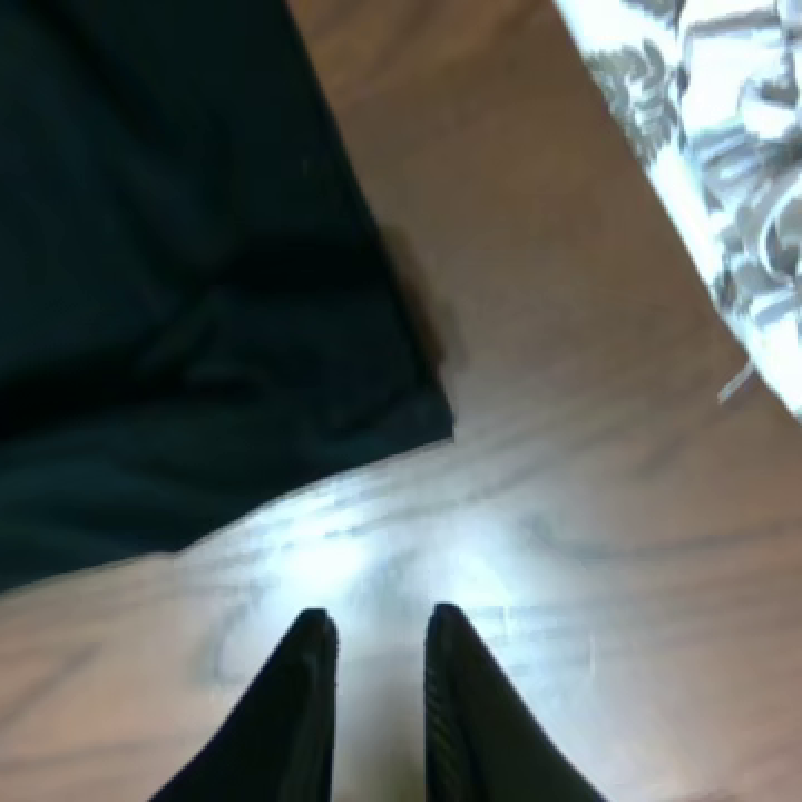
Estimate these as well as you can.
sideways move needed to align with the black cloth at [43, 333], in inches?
For the black cloth at [43, 333]: 5.3 inches left.
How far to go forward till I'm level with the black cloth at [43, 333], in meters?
0.199 meters in the pointing direction.
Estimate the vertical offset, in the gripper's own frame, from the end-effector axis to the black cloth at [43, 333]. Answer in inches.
Go 1.0 inches down.
